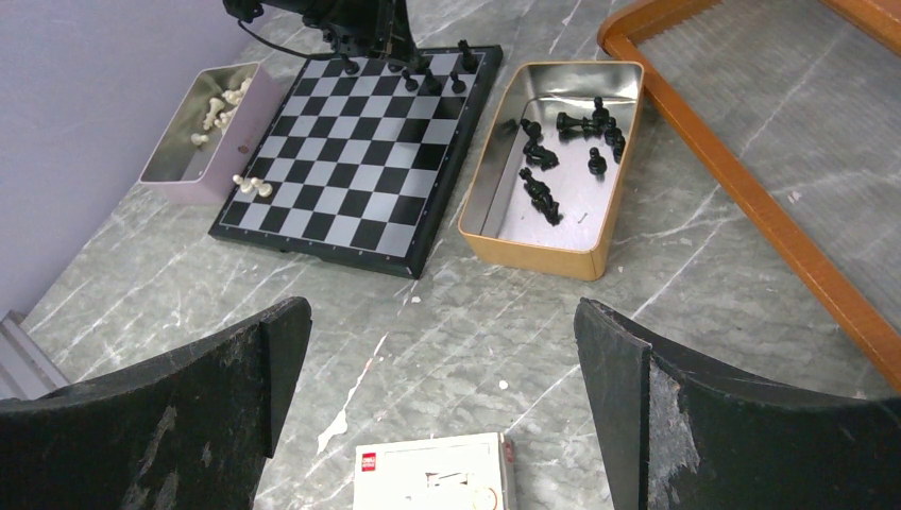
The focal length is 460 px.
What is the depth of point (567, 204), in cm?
41.1
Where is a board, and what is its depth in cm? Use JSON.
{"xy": [358, 158], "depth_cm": 50.3}
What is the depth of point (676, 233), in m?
0.368
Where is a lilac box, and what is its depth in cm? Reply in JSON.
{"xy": [183, 159], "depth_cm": 62.6}
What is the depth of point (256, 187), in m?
0.527
